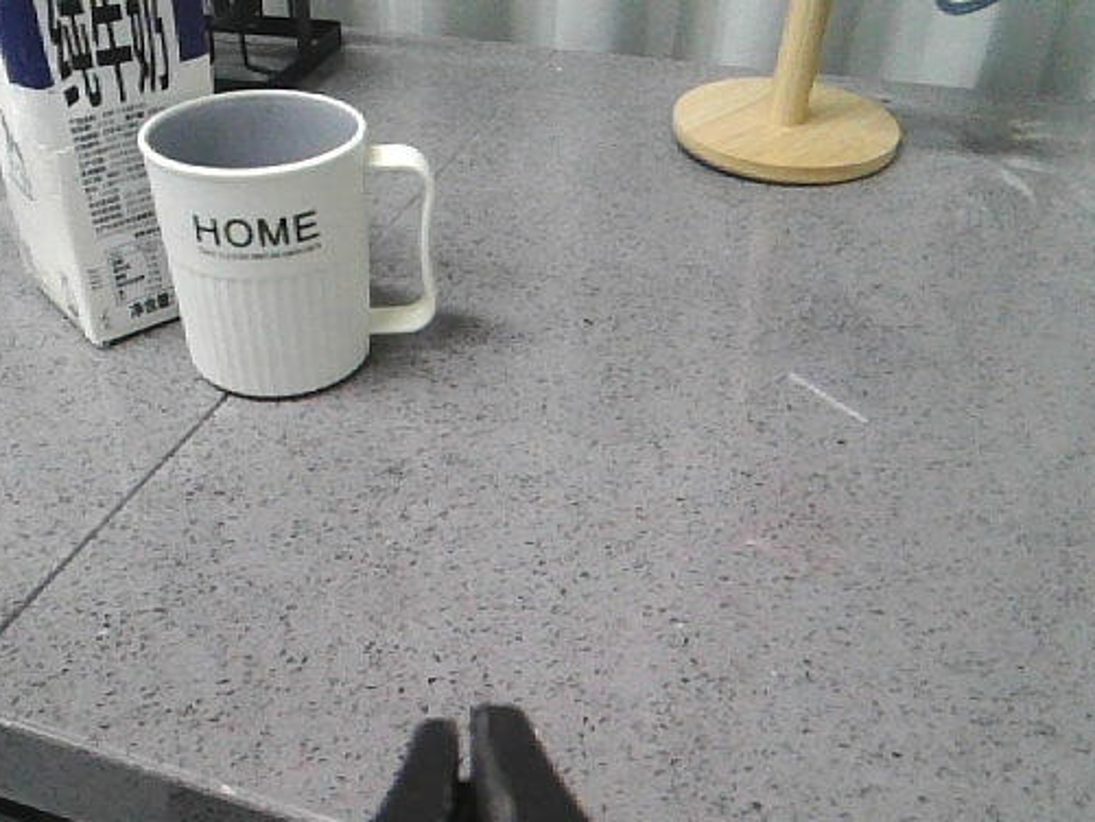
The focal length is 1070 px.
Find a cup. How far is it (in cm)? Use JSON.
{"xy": [256, 173], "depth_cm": 36.8}
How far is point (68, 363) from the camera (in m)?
0.46
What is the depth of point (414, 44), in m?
0.78
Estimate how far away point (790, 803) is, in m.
0.28
